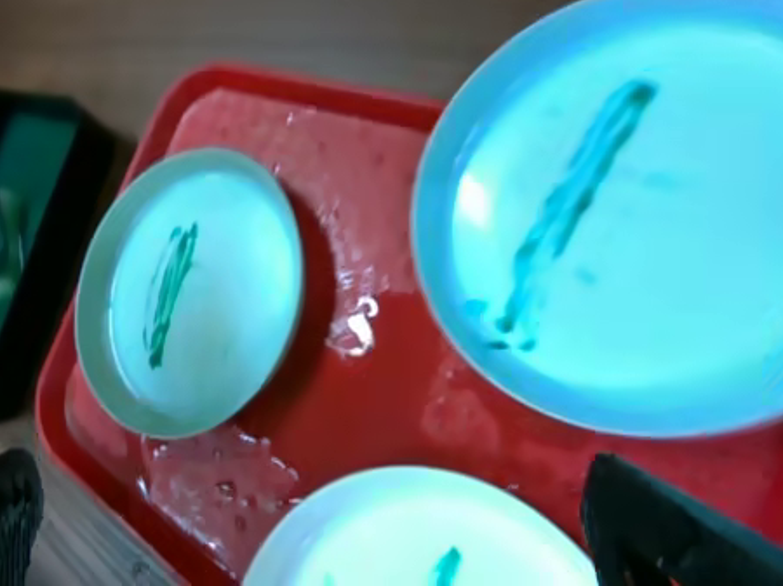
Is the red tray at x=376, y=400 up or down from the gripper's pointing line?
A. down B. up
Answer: A
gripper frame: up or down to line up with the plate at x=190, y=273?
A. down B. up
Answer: A
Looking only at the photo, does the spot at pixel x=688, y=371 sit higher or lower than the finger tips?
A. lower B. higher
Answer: B
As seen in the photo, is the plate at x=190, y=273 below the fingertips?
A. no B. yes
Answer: A
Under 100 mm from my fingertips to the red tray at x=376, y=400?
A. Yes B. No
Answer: B
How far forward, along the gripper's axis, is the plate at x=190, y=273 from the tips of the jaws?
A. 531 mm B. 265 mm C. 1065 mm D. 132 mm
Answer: B
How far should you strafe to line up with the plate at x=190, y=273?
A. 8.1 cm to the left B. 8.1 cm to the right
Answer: A
